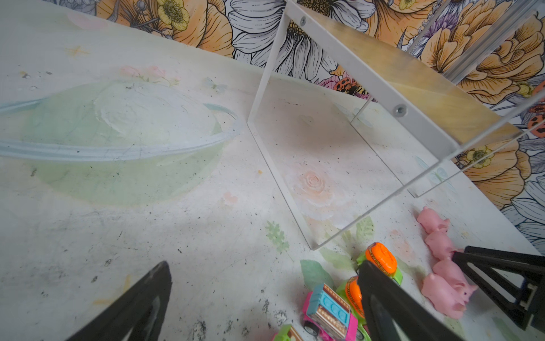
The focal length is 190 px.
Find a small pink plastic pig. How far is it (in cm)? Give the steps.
Pixel: (430, 220)
Opposite edges: (427, 232), (437, 214)
Size in the image = √((437 - 427)² + (232 - 214)²) = 21 px
Real size ≈ 3.3 cm
Distance = focal length · real size / size in the image = 190 · 3.3 / 21 = 29.9 cm
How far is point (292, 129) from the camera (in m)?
0.36
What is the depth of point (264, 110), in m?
0.36
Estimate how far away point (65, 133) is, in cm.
19.5
